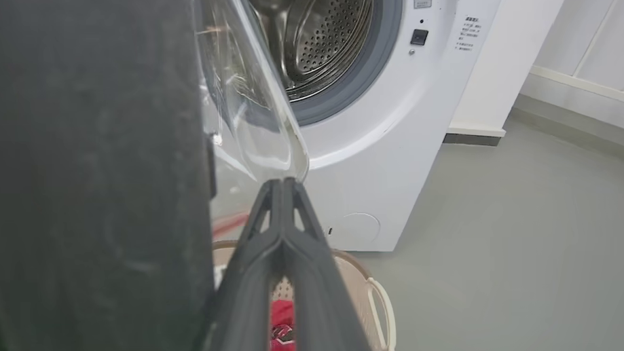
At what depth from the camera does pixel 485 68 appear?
1.189m

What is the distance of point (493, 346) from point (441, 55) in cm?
54.5

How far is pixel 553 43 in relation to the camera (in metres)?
1.687

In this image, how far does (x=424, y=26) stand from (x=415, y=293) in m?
0.523

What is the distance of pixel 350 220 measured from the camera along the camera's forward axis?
2.262 ft

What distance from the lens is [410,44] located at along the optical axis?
0.512 m

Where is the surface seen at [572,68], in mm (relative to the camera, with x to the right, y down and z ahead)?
(1291, -529, 1688)

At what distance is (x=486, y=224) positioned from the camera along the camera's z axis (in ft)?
3.110

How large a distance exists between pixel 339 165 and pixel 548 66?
172.3 centimetres

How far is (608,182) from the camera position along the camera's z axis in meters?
1.274

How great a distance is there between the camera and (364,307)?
1.679ft

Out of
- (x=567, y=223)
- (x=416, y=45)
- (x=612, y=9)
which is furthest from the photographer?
(x=612, y=9)

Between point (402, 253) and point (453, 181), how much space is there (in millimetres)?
415

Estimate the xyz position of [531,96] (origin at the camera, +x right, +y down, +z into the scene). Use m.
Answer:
(1.184, -0.426, 1.849)

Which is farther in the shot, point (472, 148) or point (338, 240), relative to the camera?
point (472, 148)

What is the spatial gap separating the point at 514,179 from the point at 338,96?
2.984 feet

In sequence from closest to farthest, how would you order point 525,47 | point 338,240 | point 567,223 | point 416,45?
point 416,45 → point 338,240 → point 567,223 → point 525,47

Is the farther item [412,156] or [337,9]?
[337,9]

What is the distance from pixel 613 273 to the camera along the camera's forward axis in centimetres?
86.5

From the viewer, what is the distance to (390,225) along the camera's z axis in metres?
0.717

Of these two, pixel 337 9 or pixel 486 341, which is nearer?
pixel 486 341

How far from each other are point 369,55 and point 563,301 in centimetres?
70.7

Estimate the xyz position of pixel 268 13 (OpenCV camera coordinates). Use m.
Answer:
(-0.106, -0.393, 0.798)
